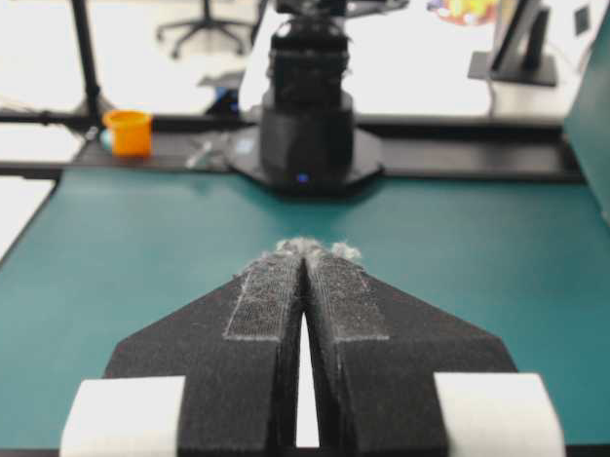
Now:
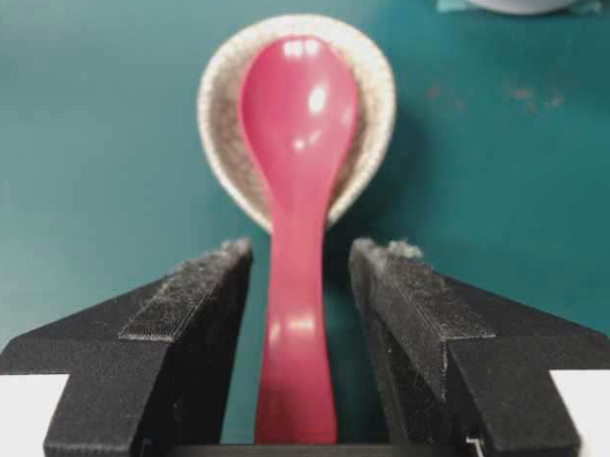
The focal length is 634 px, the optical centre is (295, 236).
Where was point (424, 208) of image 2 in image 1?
out of view
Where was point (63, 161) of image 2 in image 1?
out of view
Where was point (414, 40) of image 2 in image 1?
out of view
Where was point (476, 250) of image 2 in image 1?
out of view
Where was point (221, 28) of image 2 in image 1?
out of view
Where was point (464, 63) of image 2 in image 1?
out of view
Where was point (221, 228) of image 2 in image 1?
out of view
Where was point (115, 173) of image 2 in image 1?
out of view
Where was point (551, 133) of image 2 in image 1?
out of view
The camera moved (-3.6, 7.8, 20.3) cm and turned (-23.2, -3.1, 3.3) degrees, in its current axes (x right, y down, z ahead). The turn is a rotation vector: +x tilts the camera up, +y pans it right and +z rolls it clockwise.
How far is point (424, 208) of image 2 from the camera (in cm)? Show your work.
Same point in image 1: out of view, so can't triangulate
Depth by eye ≈ 19.6 cm
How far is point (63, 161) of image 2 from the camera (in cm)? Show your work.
Same point in image 1: out of view, so can't triangulate
Depth by eye ≈ 21.9 cm
